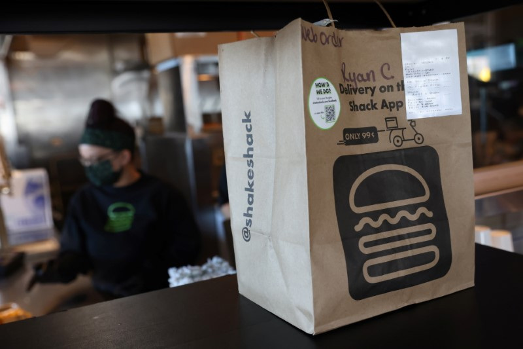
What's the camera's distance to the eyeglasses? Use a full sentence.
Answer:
From the lens, the eyeglasses is about 223.0 centimeters away.
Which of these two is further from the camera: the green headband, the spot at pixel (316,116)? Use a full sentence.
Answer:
Between the green headband and the spot at pixel (316,116), the object deeper in the scene is the green headband.
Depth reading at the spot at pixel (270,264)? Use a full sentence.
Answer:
In camera coordinates, the spot at pixel (270,264) has a depth of 103.8 centimeters.
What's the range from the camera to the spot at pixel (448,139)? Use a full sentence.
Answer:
Looking through the camera, the spot at pixel (448,139) is about 105.8 centimeters away.
